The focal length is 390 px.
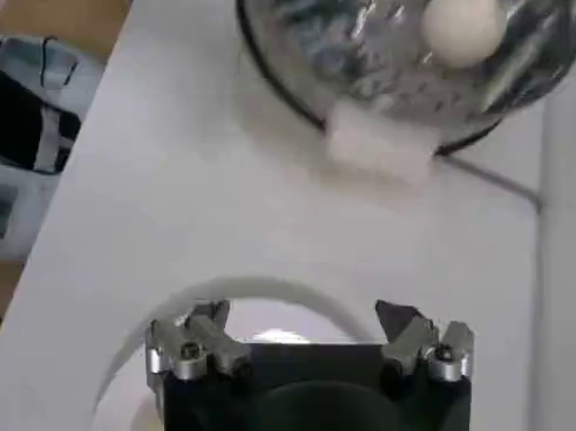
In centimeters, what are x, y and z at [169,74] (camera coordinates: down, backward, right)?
(-17.5, -48.5, -14.8)

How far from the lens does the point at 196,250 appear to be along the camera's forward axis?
0.434 meters

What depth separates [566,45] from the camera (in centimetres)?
32.1

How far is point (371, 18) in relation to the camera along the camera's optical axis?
1.228 ft

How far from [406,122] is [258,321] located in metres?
0.254

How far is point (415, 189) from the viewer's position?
0.504 metres

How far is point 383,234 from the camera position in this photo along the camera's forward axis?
480mm

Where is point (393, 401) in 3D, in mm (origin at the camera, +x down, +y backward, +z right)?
(55, -114, 31)

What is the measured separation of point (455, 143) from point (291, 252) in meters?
0.211

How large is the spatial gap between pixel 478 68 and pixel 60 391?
517 millimetres

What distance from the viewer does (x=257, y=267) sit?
441 millimetres

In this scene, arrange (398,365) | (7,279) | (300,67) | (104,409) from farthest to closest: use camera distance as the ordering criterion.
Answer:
(7,279) → (104,409) → (300,67) → (398,365)

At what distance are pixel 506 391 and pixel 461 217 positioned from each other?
21.7cm

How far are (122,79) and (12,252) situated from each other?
2.175 ft

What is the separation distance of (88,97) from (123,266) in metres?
0.745

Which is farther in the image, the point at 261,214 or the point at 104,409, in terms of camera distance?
the point at 261,214

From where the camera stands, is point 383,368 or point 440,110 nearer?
point 383,368

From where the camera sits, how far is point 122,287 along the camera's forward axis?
1.338 feet

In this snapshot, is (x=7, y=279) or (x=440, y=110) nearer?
(x=440, y=110)

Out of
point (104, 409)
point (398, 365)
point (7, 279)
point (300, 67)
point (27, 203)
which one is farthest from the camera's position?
point (7, 279)

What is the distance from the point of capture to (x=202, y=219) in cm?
44.4

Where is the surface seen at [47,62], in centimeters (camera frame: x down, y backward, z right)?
(-41.0, -103.6, -64.5)

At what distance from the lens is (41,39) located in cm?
101.1
